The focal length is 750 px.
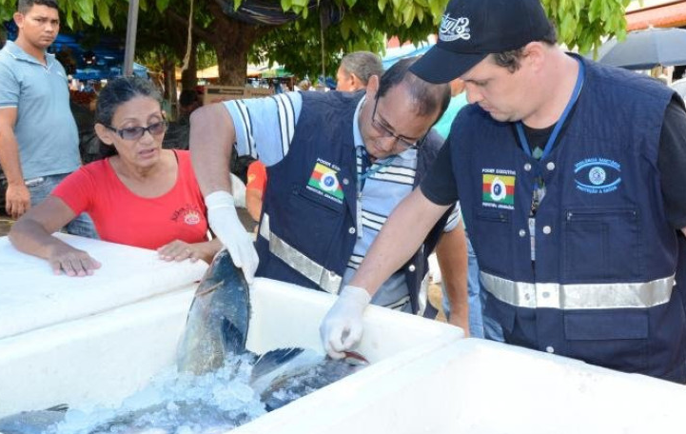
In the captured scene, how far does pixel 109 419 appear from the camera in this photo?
152 cm

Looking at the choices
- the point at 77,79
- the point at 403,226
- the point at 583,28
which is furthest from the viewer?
the point at 77,79

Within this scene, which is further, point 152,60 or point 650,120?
point 152,60

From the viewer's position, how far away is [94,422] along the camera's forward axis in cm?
148

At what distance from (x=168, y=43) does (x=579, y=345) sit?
8277 mm

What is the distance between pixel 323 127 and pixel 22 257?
971 mm

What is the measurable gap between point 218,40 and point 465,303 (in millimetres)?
5323

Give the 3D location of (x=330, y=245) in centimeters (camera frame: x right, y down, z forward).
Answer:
(-4, 8, 228)

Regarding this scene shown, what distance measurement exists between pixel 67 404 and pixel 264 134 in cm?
98

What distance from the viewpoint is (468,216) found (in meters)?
1.85

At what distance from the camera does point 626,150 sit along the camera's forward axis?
1.58 m

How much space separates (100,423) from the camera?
147 centimetres

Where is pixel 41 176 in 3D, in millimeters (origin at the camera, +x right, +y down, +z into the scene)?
(-1667, -223, 4209)

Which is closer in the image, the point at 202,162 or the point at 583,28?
the point at 202,162

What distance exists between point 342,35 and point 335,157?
564 cm

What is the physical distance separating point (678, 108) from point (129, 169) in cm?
184

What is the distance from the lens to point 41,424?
1448 millimetres

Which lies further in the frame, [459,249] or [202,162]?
[459,249]

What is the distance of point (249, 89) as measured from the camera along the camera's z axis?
724 centimetres

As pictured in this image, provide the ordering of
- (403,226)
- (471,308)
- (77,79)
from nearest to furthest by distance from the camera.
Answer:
1. (403,226)
2. (471,308)
3. (77,79)

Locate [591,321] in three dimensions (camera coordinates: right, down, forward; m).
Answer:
(0.55, 0.23, 1.65)

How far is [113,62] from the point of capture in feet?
42.4

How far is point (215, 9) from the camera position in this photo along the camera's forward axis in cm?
681
